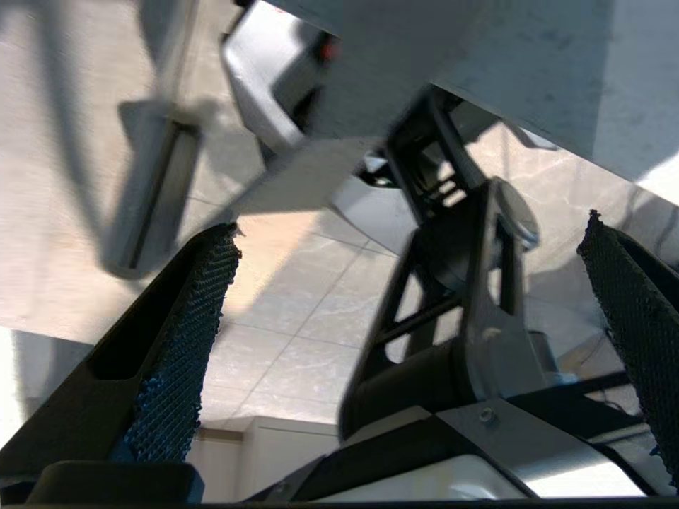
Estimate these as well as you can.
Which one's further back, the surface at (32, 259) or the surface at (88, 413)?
the surface at (32, 259)

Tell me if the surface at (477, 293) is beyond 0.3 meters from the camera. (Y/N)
Y

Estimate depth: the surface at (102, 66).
0.114 meters

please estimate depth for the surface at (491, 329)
0.403 meters

